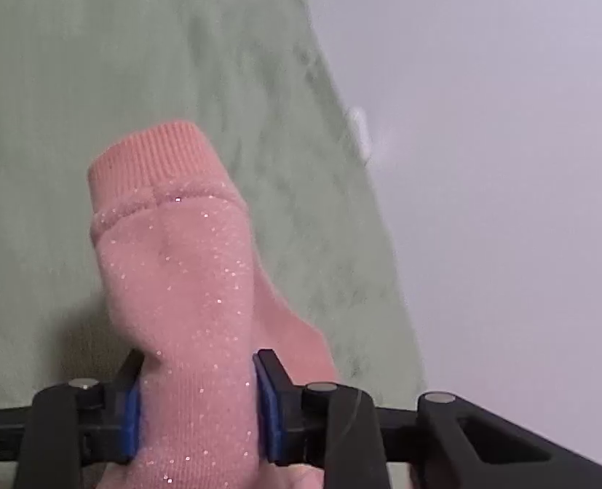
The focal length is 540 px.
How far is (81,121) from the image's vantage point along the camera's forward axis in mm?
285

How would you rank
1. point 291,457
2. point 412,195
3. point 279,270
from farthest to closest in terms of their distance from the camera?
point 412,195 > point 279,270 > point 291,457

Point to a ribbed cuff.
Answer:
(156, 162)

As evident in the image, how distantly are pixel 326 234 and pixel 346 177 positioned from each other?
0.150m

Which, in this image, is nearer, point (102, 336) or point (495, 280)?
point (102, 336)

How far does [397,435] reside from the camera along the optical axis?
0.101m

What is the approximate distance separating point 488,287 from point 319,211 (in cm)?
33.8

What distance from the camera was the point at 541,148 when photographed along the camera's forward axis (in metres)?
0.750

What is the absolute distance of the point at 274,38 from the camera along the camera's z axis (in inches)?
25.52

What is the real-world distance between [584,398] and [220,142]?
23.76 inches

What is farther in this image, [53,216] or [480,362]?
[480,362]

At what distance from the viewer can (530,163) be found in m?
0.755

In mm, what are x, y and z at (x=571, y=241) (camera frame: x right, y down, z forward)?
(392, -1, 709)

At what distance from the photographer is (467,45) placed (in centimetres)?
83.3

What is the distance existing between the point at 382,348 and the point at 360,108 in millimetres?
471

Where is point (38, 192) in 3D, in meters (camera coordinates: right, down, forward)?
(-0.127, -0.025, 0.240)

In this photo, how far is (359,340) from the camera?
531mm

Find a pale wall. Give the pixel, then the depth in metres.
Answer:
(571,68), 0.741 metres

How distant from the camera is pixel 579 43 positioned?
2.417 ft
